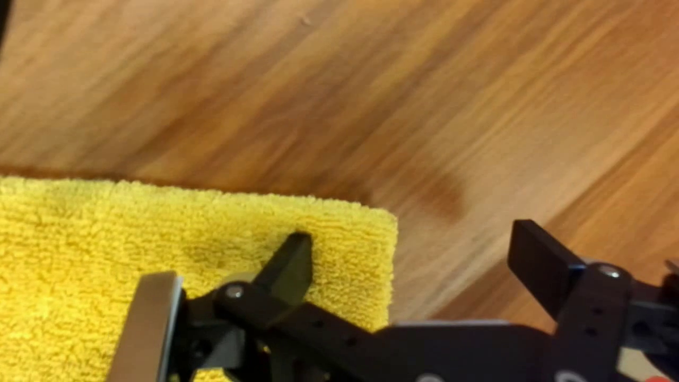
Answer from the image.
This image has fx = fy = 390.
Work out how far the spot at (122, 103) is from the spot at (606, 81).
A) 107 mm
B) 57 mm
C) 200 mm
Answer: C
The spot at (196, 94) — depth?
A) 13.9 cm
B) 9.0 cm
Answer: A
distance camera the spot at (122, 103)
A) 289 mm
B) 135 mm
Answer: B
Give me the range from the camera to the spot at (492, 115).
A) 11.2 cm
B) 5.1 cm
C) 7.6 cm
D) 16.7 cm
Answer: D
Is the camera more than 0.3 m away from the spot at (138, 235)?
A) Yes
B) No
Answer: B
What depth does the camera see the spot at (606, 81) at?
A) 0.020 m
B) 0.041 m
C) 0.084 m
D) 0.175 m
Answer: D
